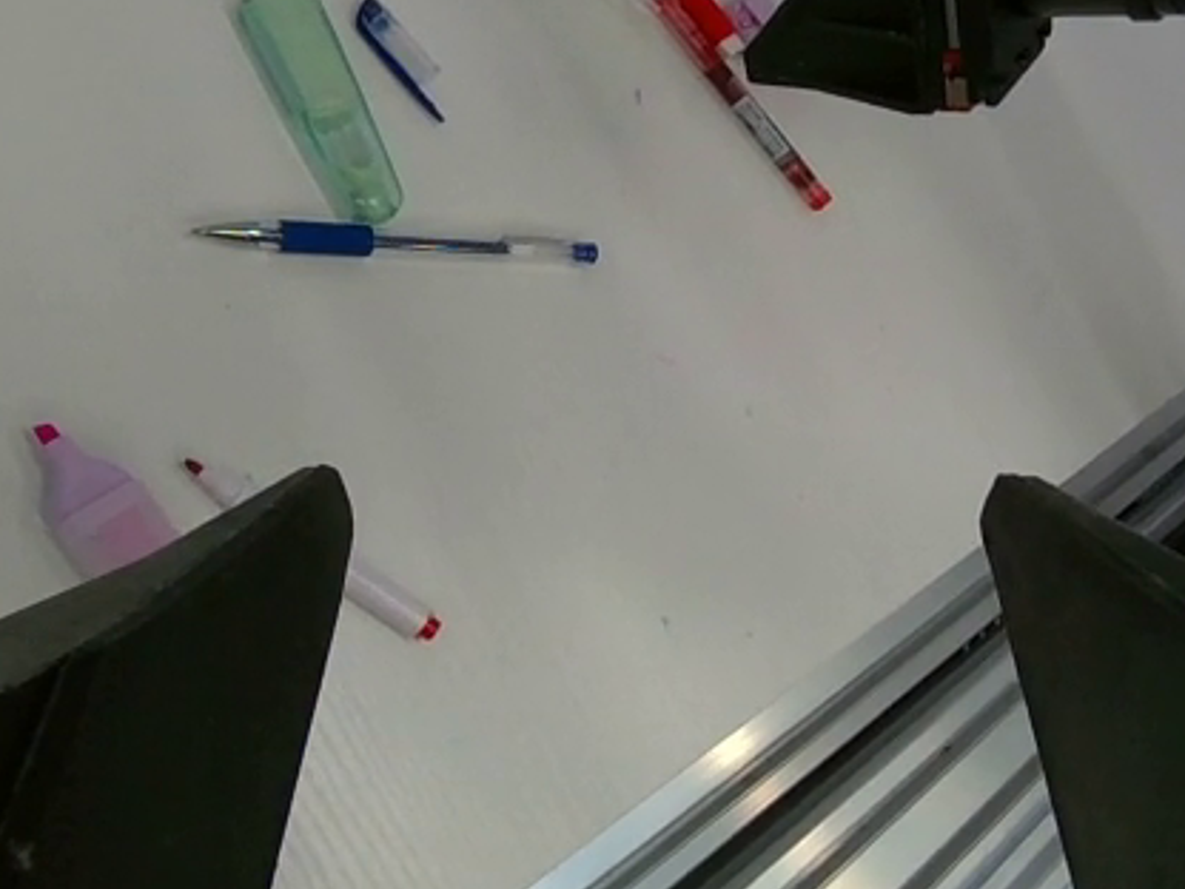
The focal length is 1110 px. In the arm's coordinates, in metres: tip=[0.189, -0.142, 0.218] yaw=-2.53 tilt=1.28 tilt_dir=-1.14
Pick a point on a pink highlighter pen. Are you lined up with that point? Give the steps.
Pink highlighter pen: at (101, 511)
Where the gripper would land if lowered straight down: (289, 644)
Error right in the picture ≈ -0.056 m
Error up in the picture ≈ 0.030 m
Picture right, in the arm's axes = (cos(yaw), sin(yaw)) = (cos(-2.53), sin(-2.53)) = (-0.819, -0.574)
Picture up, in the arm's axes = (-sin(yaw), cos(yaw)) = (0.574, -0.819)
Move = error right × picture right + error up × picture up = -0.056 × (-0.819, -0.574) + 0.030 × (0.574, -0.819) = (0.063, 0.008) m
Target = tip + move = (0.189, -0.142) + (0.063, 0.008) = (0.252, -0.134) m
Length of the move = √(0.063² + 0.008²) = 0.064 m
Lined up (within 0.02 m)? 0.064 ≥ 0.02, so no
